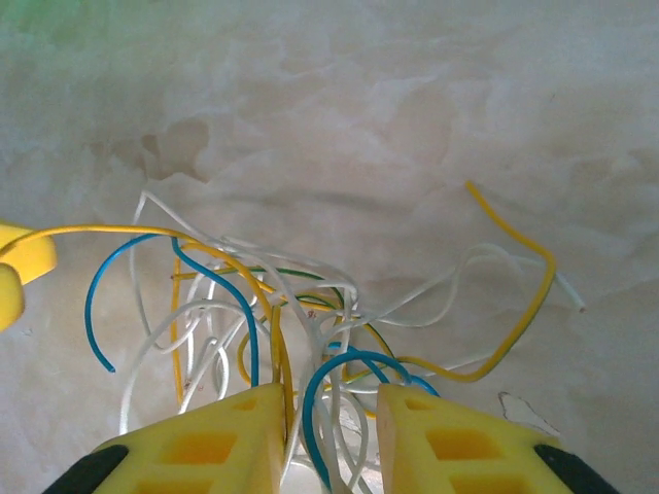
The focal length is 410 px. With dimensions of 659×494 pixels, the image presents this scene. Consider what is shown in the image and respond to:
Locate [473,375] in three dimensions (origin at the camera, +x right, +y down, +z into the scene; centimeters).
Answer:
(4.1, 3.5, 11.5)

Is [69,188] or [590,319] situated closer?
[590,319]

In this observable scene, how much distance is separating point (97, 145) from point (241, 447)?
0.609 ft

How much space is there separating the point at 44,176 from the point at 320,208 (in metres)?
0.168

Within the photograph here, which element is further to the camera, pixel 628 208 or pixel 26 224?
pixel 26 224

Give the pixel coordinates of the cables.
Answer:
(310, 329)

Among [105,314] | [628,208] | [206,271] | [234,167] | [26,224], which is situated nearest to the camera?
[628,208]

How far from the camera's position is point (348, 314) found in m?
0.132

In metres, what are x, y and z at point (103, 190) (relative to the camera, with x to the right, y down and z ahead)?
(-0.108, -0.029, 0.192)

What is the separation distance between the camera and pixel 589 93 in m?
0.109

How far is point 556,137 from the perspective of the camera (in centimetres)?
11.1

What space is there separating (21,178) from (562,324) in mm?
268

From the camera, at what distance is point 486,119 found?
0.119m

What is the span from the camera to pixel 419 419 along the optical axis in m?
0.073

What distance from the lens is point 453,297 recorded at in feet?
0.391

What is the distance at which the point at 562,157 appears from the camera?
0.110 meters

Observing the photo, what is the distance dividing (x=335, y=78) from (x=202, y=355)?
0.114 metres

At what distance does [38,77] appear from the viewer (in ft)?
0.735
